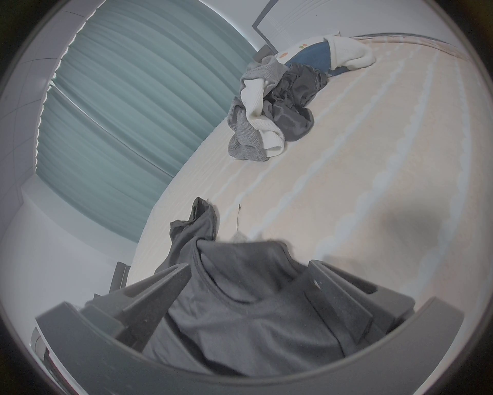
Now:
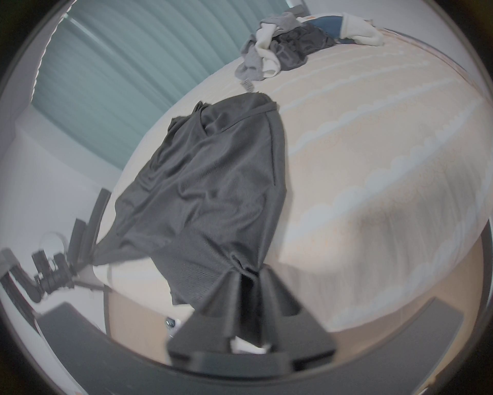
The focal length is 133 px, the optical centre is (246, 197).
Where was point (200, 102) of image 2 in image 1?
[198, 200]
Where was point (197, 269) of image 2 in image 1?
out of view
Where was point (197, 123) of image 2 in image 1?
[201, 253]
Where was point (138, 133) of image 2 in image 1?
[145, 205]
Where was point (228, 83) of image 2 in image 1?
[223, 162]
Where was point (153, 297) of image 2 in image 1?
out of view
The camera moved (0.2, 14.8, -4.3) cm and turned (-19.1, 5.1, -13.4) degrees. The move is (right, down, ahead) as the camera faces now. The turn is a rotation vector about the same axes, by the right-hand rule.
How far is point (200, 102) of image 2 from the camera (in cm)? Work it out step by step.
In image 1: (198, 200)
Lens distortion: too large to triangulate
Depth ≈ 29.8 cm
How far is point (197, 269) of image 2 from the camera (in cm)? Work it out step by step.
In image 1: out of view, so can't triangulate
Depth ≈ 13.7 cm
